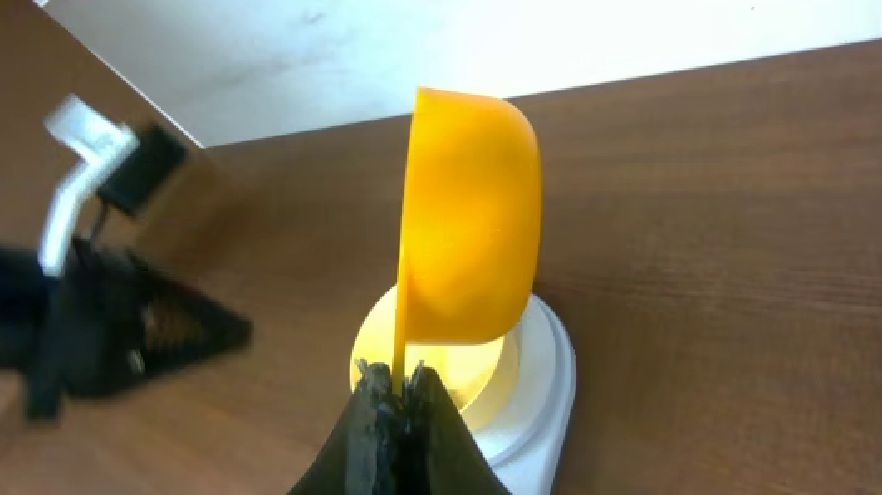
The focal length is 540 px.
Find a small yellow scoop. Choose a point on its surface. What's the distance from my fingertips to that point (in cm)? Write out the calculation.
Where the fingertips would meet: pixel (407, 393), depth ≈ 9.5 cm
Small yellow scoop: pixel (474, 171), depth ≈ 10.3 cm
Forward = object depth - fingertip depth = 10.3 - 9.5 = 0.8 cm
Right of the fingertips ≈ 1.3 cm
Down from the fingertips ≈ -3.9 cm
Total distance = sqrt(forward^2 + right^2 + down^2) = sqrt(0.8^2 + 1.3^2 + (-3.9)^2) = 4.2 cm
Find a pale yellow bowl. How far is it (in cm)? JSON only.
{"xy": [489, 387], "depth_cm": 31.8}
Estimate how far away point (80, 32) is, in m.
0.92
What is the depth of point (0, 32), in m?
0.86
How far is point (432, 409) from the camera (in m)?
0.07
